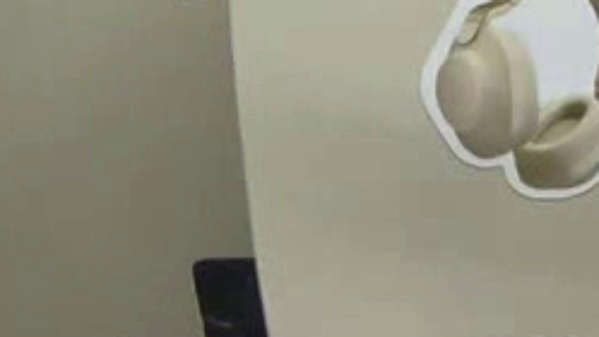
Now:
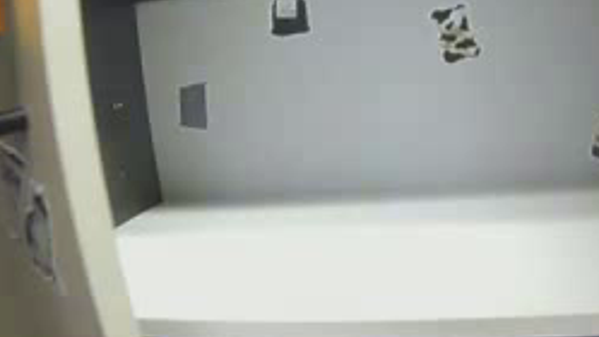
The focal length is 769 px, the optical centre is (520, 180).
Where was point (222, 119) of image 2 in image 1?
out of view
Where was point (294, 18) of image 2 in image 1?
hidden
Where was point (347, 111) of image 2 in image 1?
out of view
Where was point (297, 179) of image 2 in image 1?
out of view
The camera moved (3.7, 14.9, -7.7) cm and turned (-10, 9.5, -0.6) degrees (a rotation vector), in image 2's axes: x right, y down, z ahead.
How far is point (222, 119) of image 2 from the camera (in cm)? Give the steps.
In image 1: out of view, so can't triangulate
Estimated depth ≈ 63.6 cm
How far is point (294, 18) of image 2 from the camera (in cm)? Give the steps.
In image 1: hidden, so can't triangulate
Estimated depth ≈ 60.9 cm
